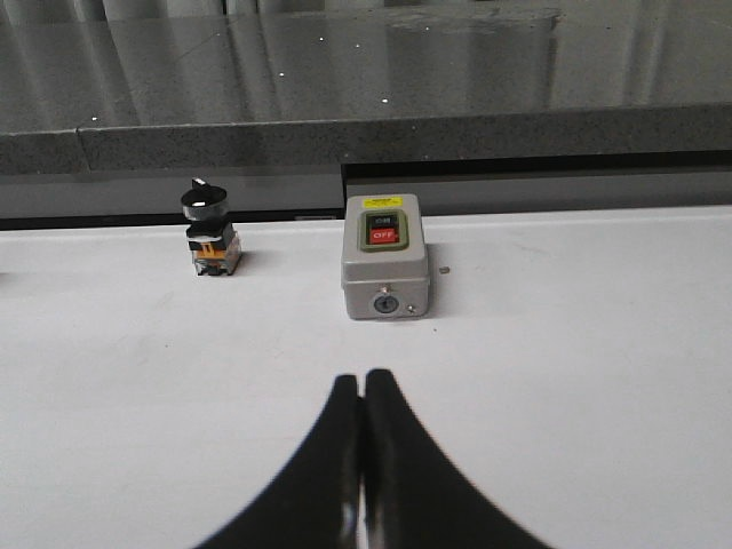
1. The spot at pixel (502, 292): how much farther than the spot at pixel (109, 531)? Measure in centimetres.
14.2
